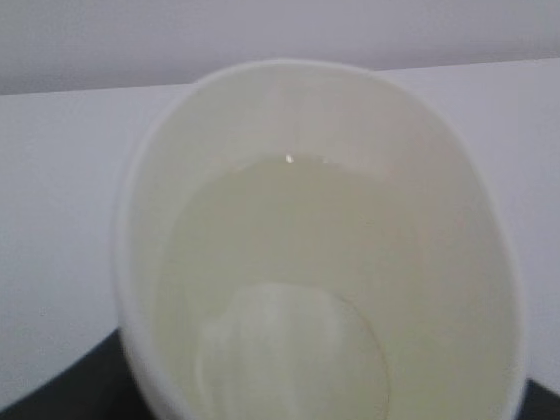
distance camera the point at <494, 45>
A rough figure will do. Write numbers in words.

Thirty-six centimetres

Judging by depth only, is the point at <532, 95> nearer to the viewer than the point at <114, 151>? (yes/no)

No

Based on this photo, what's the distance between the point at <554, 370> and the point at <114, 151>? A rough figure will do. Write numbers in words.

Twenty-one centimetres

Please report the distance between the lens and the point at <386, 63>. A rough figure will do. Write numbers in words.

Thirty-five centimetres

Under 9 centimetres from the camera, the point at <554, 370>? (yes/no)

No

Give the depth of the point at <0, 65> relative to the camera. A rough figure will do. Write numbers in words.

Thirty centimetres

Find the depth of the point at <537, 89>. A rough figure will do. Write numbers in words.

Thirty-two centimetres

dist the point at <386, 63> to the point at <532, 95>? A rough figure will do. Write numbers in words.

Ten centimetres

